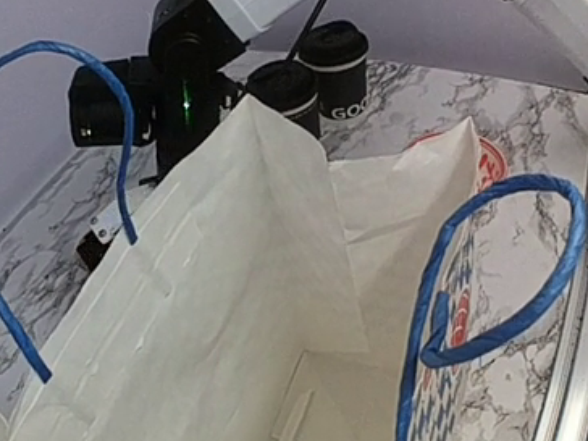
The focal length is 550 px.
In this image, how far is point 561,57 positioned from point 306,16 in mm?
437

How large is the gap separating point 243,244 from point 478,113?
0.487 metres

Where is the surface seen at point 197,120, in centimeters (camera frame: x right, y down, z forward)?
(-7.6, -8.1, 42.8)

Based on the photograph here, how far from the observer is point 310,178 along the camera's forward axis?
0.302m

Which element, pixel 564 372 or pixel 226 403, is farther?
pixel 564 372

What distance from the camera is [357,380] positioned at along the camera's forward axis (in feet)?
1.520

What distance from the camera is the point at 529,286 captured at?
49.4cm

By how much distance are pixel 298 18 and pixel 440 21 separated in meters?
0.256

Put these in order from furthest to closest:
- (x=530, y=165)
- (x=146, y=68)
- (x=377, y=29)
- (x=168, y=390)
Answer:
(x=377, y=29) > (x=530, y=165) > (x=146, y=68) > (x=168, y=390)

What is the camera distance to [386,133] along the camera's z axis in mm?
695

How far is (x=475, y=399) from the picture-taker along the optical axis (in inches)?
16.82

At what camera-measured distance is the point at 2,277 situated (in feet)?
2.123

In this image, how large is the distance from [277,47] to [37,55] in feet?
1.452

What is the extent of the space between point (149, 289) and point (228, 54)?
0.706 ft

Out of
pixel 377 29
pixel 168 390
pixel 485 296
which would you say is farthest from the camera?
pixel 377 29

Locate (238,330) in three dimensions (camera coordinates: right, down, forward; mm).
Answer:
(-37, 72, 354)

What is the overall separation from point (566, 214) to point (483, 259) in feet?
0.388

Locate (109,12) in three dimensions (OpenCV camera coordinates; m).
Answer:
(-0.304, -0.350, 0.830)

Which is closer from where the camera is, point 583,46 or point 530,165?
point 583,46

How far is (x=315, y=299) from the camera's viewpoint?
1.320 feet

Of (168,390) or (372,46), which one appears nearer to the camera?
(168,390)

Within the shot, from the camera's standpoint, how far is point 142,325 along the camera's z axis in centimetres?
25.1

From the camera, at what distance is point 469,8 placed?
77.1 cm
